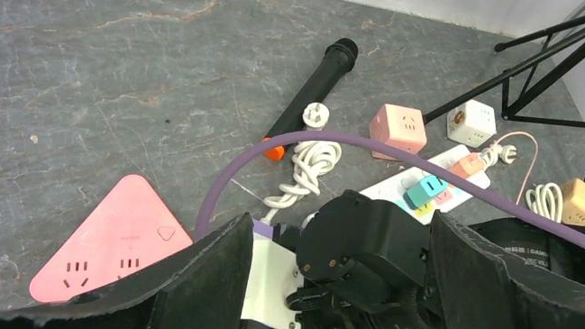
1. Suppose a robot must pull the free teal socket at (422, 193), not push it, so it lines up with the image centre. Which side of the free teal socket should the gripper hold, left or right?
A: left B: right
A
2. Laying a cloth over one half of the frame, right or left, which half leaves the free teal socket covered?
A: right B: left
A
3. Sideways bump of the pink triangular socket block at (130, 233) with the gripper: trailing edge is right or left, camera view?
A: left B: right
B
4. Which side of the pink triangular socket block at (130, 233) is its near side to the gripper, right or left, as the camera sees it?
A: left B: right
B
